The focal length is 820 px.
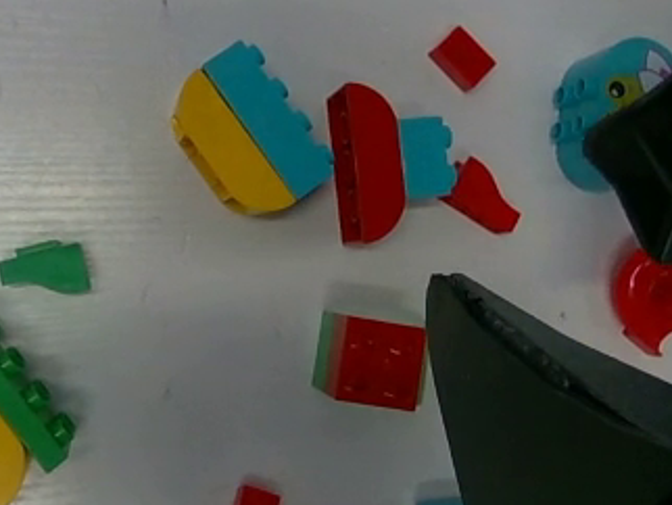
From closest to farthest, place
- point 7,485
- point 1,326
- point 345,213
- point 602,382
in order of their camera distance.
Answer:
point 602,382, point 7,485, point 1,326, point 345,213

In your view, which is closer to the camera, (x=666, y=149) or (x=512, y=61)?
(x=666, y=149)

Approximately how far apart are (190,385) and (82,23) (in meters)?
0.155

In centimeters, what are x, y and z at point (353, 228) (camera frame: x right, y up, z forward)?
(0.7, 1.0, 33.8)

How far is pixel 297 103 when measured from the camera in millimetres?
347

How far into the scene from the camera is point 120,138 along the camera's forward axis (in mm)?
326

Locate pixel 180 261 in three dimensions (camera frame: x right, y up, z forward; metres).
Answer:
(-0.064, -0.004, 0.332)

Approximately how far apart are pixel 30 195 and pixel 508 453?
25.5 cm

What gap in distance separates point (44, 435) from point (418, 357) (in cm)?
14.1

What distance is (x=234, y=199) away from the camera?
0.313 meters

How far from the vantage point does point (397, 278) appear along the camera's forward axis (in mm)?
357

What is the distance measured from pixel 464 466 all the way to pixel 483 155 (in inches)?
9.83

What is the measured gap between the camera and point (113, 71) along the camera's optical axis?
1.070ft

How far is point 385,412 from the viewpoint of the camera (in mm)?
354

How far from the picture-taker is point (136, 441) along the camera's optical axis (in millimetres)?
327

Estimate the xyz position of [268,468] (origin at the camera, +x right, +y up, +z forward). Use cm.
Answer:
(-2.8, -8.8, 34.1)

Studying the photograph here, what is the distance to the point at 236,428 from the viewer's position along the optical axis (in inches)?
13.29

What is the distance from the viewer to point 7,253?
0.314m

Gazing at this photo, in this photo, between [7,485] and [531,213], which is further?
[531,213]

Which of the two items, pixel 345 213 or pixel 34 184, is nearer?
pixel 34 184

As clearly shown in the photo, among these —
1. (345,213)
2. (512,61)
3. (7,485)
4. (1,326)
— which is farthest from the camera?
(512,61)

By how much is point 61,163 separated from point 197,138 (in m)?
0.061

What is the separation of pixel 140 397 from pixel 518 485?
0.792ft
